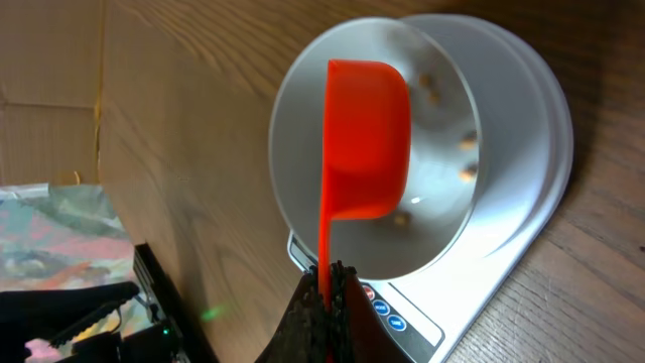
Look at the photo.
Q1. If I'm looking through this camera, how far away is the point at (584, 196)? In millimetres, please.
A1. ~160 millimetres

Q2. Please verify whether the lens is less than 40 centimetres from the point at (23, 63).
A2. no

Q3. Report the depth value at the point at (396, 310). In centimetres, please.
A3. ~21.9 centimetres

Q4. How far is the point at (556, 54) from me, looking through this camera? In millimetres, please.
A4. ~162 millimetres

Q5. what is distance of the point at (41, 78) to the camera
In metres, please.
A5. ~0.681 metres

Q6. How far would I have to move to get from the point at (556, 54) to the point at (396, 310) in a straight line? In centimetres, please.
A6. ~17.4 centimetres

